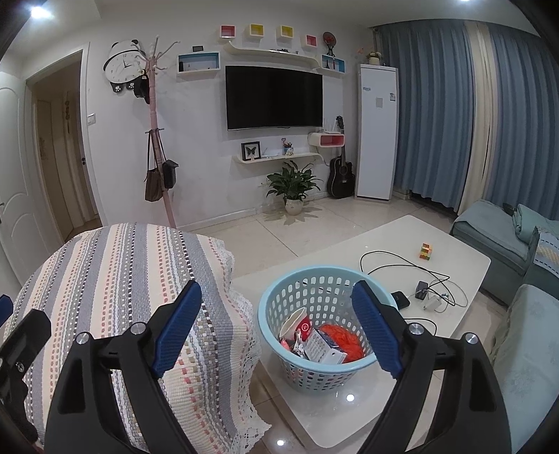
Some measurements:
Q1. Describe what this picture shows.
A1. Black gripper fingers reach into a bright living room with a light blue basket of items by a low white table, a striped cloth on the left, a wall-mounted screen at the back and blue-grey seating on the right.

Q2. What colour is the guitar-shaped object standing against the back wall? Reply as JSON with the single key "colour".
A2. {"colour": "black"}

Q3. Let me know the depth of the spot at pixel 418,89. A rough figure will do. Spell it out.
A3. one hundred eighty-eight centimetres

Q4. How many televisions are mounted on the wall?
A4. Just one

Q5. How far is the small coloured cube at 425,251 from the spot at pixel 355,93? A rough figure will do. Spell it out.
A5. two hundred thirty-eight centimetres

